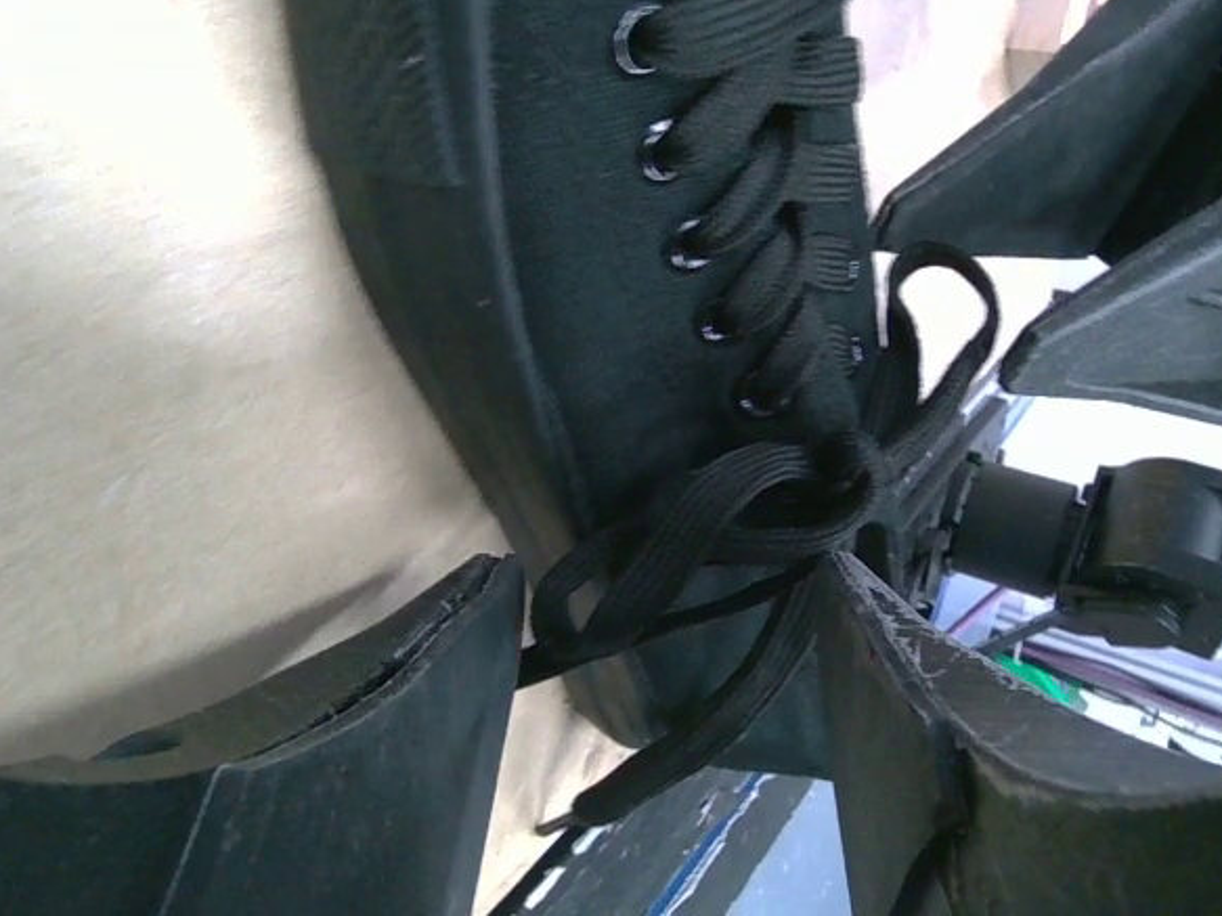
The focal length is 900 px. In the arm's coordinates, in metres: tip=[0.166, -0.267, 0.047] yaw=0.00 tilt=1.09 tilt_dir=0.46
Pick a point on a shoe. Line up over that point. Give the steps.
Shoe: at (579, 68)
Spot straight below the gripper: (501, 517)
Offset right in the picture ≈ -0.013 m (as if seen from straight overhead; perspective puts the point's pixel right of the landing spot)
Offset up in the picture ≈ 0.078 m
Picture right, in the arm's axes = (cos(yaw), sin(yaw)) = (cos(0.00), sin(0.00)) = (1.000, 0.000)
Picture up, in the arm's axes = (-sin(yaw), cos(yaw)) = (0.000, 1.000)
Move = offset right × picture right + offset up × picture up = -0.013 × (1.000, 0.000) + 0.078 × (0.000, 1.000) = (-0.013, 0.078) m
Goal = tip + move = (0.166, -0.267) + (-0.013, 0.078) = (0.153, -0.189) m
Distance to move = √((-0.013)² + 0.078²) = 0.079 m
Lined up to begin with (within 0.02 m)? 0.079 ≥ 0.02, so no
